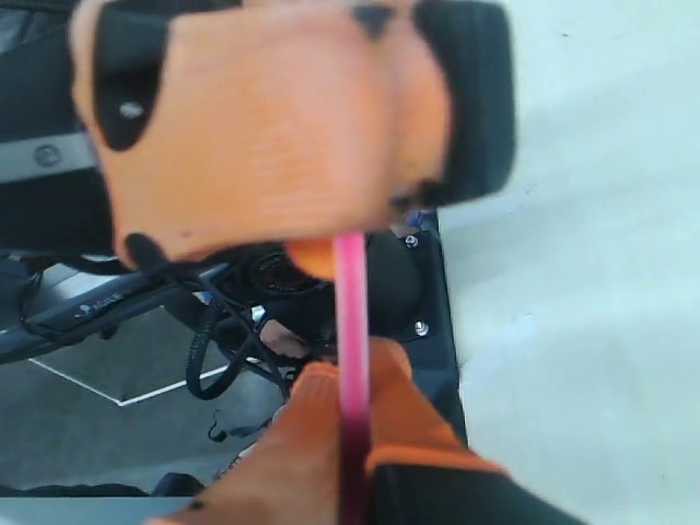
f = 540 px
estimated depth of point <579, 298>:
345 millimetres
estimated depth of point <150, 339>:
1785 millimetres
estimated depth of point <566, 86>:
446 millimetres
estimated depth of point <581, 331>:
332 millimetres
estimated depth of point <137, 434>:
1577 millimetres
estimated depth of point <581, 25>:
477 millimetres
